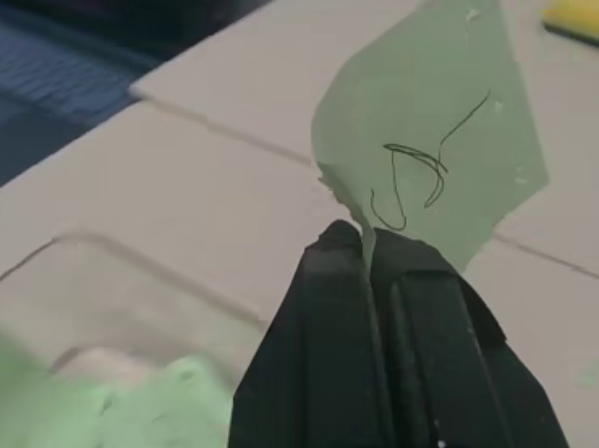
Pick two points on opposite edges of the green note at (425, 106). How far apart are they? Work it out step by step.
True span ≈ 4.6 cm
Edges: (377, 41), (505, 213)
Span in the image = √((505 − 377)² + (213 − 41)²) = 214 px
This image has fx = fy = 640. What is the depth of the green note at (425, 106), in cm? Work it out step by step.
Distance = focal length × true span ÷ span in the image = 640 × 4.6 ÷ 214 = 13.8 cm
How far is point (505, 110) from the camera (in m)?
0.135
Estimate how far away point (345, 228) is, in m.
0.104
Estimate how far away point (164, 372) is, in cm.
23.1
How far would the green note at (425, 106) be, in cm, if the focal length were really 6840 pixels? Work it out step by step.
Distance = focal length × true span ÷ span in the image = 6840 × 4.6 ÷ 214 = 147.0 cm
